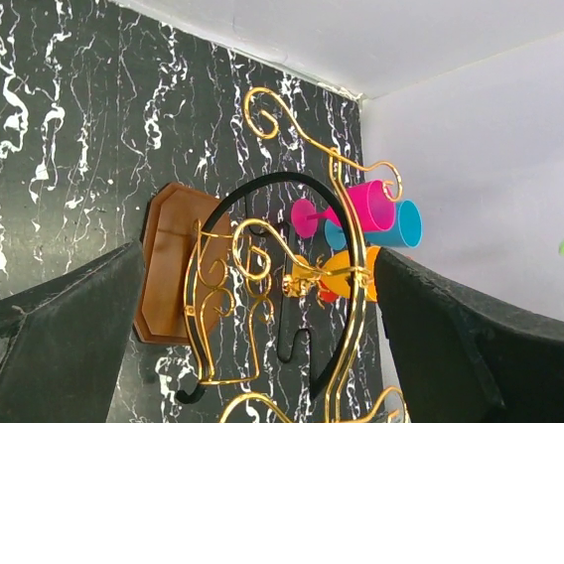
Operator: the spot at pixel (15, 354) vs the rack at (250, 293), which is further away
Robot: rack at (250, 293)
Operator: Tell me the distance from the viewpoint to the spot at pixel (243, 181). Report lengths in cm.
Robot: 64.9
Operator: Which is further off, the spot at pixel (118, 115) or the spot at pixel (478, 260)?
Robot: spot at pixel (478, 260)
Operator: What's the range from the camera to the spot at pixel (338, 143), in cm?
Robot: 86.1
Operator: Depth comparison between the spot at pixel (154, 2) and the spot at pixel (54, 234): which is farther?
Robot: spot at pixel (154, 2)
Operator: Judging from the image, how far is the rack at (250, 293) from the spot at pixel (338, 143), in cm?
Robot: 40.9
